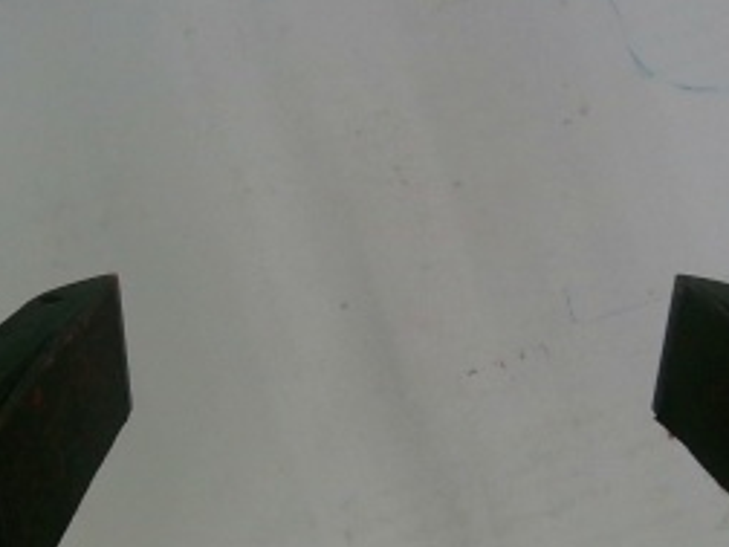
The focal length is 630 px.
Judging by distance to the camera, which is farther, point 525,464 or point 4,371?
point 525,464

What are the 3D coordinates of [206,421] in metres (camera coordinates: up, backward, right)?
(-0.059, -0.250, -0.063)

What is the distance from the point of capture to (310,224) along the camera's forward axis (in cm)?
24.8

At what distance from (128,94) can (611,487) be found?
25.0cm

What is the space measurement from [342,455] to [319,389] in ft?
0.094

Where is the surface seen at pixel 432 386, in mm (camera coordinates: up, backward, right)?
(-45, -255, 27)

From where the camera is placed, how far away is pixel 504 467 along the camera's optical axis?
0.258 meters

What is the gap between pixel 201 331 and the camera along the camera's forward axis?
247 millimetres

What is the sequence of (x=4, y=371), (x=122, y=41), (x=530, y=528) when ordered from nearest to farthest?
1. (x=4, y=371)
2. (x=122, y=41)
3. (x=530, y=528)

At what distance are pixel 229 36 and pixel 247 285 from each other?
0.098 meters

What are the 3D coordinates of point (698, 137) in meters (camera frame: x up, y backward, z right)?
(0.054, -0.257, 0.133)

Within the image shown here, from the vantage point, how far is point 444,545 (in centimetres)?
25.8

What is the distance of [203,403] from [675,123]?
0.219 meters

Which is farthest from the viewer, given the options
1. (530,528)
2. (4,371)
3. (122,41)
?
(530,528)

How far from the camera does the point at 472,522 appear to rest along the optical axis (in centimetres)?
25.9

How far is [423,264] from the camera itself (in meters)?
0.252

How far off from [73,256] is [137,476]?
3.61 inches

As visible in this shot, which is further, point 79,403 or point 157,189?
point 157,189

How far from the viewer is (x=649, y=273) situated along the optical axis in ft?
0.847

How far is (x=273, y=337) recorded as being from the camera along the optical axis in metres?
0.249

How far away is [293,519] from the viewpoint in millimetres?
254

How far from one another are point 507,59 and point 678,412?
7.33 inches

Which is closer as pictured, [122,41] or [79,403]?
[79,403]
